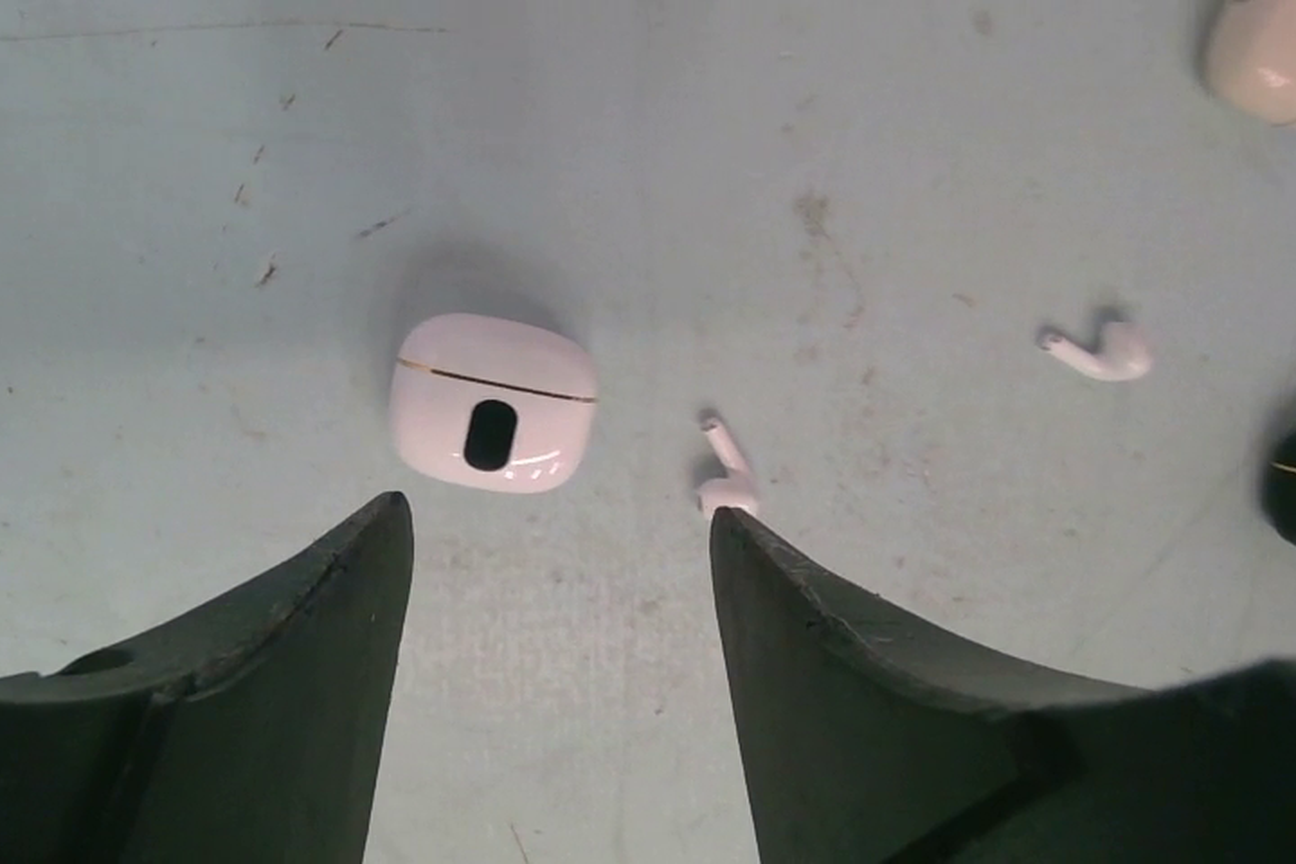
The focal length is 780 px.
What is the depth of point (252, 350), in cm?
20.9
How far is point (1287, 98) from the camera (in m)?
0.21
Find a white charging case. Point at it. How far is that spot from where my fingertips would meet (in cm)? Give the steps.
Where the fingertips would meet: at (554, 526), depth ≈ 14.9 cm
White charging case: at (495, 378), depth ≈ 19.5 cm
Forward = object depth − fingertip depth = 19.5 − 14.9 = 4.6 cm
Right of the fingertips ≈ -1.5 cm
Down from the fingertips ≈ -3.2 cm
Total distance = √(forward² + right² + down²) = √(4.6² + (-1.5)² + (-3.2)²) = 5.8 cm
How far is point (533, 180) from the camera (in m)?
0.21
